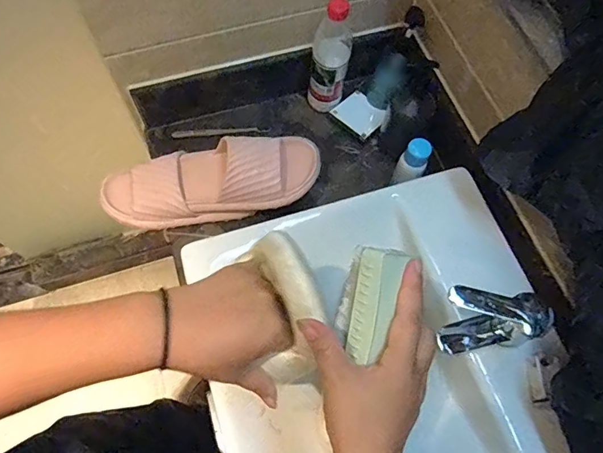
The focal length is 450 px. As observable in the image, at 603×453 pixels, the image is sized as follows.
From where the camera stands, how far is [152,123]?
0.782 metres

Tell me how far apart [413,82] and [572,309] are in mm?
416

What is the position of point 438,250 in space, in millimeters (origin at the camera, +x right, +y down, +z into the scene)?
(188, 33, 625)

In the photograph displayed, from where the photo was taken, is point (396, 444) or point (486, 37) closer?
point (396, 444)

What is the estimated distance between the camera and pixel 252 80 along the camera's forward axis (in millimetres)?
788

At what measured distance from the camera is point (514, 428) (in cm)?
53.2

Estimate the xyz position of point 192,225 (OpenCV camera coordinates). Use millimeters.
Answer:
(-176, -1, 723)

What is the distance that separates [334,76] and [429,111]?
16.5 cm

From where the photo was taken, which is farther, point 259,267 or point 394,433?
point 259,267

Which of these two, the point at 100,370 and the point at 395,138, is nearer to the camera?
the point at 100,370

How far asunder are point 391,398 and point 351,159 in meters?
0.506

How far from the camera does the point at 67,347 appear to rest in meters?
0.304

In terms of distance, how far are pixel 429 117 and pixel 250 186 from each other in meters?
0.301

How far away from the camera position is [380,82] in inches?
31.30

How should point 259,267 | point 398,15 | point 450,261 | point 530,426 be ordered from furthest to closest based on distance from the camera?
point 398,15, point 450,261, point 530,426, point 259,267

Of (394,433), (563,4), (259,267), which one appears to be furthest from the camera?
(563,4)

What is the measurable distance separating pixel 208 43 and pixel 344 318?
0.529 m

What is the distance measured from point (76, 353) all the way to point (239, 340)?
0.113 m

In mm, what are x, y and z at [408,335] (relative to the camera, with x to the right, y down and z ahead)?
(84, 85, 358)

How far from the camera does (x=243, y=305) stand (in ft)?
1.140

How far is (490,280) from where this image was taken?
0.598 m

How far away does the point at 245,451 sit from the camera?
1.703 feet

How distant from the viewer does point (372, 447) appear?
1.081 feet
